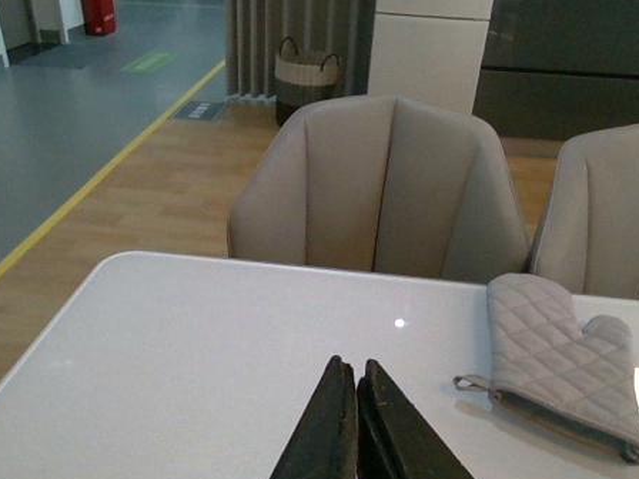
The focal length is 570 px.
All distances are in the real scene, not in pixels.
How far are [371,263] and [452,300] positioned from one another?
0.618 feet

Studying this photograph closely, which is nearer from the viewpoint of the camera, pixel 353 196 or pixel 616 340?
pixel 616 340

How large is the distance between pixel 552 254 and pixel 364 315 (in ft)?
0.996

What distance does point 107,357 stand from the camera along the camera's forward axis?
24.29 inches

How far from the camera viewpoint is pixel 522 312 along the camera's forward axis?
667 mm

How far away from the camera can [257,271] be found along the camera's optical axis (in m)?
0.813

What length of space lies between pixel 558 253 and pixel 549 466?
388 mm

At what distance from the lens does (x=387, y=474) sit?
0.241 feet

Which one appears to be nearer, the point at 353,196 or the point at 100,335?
the point at 100,335

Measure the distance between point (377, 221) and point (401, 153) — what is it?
111mm

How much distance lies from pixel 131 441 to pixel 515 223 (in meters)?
0.586

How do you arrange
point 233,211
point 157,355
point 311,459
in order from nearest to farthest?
1. point 311,459
2. point 157,355
3. point 233,211

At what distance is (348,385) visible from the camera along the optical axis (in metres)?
0.089

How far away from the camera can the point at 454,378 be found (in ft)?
1.906

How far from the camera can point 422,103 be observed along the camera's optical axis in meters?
0.886

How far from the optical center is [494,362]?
1.935 feet

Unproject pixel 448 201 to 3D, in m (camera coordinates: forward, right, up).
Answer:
(0.851, 0.190, 0.056)

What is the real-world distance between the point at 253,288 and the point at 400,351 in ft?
0.741

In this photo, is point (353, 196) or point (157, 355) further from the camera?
point (353, 196)

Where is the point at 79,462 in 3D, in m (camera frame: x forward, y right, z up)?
(0.489, -0.213, -0.197)

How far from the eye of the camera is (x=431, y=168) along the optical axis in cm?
84.6

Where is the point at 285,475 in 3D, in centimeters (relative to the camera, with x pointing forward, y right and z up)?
(7.0, -0.4, -2.9)

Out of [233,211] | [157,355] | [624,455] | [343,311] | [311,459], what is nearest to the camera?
[311,459]
